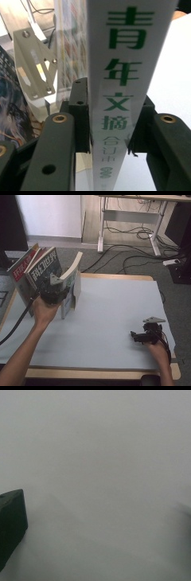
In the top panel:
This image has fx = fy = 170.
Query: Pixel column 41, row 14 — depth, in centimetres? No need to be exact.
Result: 189 cm
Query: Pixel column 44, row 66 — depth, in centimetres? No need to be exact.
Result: 26 cm
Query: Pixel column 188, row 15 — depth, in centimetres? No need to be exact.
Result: 50 cm
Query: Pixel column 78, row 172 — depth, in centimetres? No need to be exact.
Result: 25 cm
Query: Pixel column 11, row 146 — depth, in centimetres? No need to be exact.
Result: 6 cm
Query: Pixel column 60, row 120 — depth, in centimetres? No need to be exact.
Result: 8 cm
